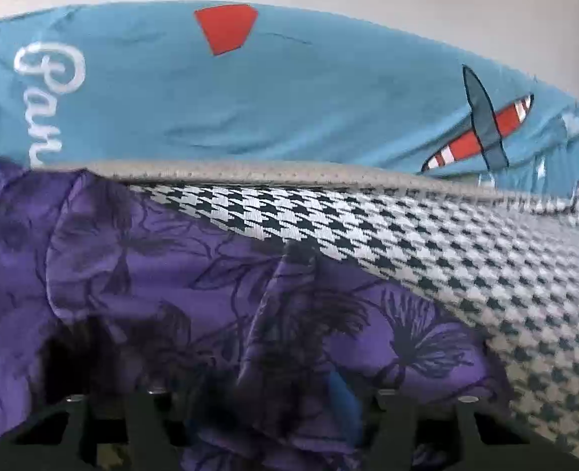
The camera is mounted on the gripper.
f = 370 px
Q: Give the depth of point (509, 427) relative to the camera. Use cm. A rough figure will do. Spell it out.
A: Six centimetres.
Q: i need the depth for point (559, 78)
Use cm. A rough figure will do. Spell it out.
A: Forty-seven centimetres.
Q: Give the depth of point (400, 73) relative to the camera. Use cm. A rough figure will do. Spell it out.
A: Thirty-five centimetres.
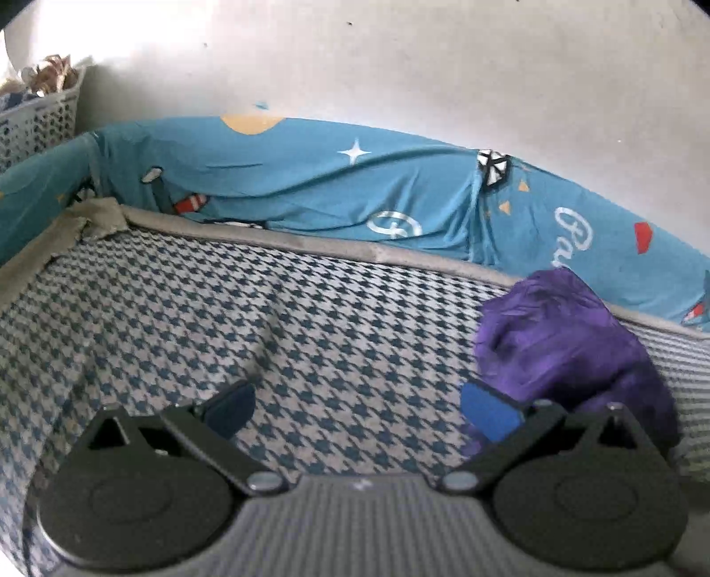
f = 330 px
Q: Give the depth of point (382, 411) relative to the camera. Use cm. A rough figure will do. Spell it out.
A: Twenty-eight centimetres.
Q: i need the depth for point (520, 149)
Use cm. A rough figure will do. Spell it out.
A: Forty-six centimetres.
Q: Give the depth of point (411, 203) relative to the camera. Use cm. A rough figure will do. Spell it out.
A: Forty-five centimetres.
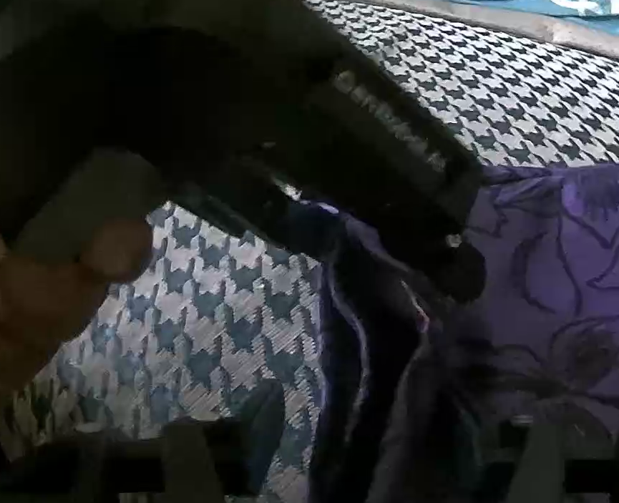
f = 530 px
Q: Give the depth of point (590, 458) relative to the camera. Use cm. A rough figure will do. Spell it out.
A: Seven centimetres.
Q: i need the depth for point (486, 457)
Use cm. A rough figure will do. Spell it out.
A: Eight centimetres.
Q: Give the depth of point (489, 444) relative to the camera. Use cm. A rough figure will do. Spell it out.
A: Eight centimetres.
